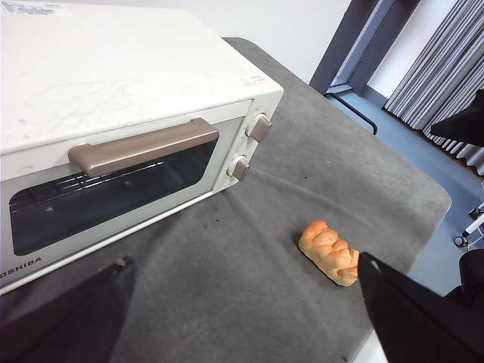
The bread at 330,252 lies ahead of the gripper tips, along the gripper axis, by 0.335 m.
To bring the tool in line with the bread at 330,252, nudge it right.
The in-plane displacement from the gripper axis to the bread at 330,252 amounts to 0.122 m to the right and 0.205 m down.
